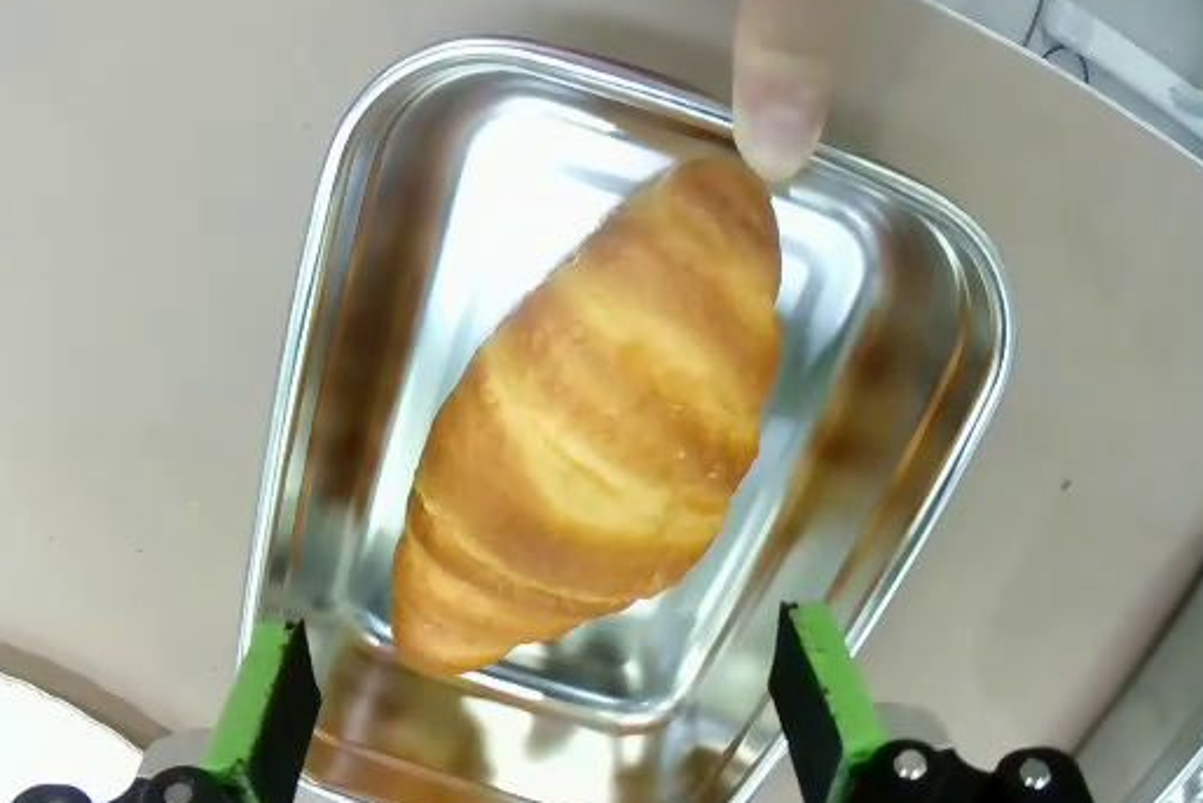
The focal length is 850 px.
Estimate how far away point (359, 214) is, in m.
0.151
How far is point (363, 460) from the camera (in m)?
0.216
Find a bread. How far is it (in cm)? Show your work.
Position in the image: (595, 436)
Edges: (481, 350), (725, 513)
Apparent size = sqrt((725 - 481)^2 + (513 - 350)^2) = 293 px
True size: about 6.1 cm
Distance from the camera = focal length * true size / apparent size = 850 * 6.1 / 293 = 17.7 cm
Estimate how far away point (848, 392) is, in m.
0.190
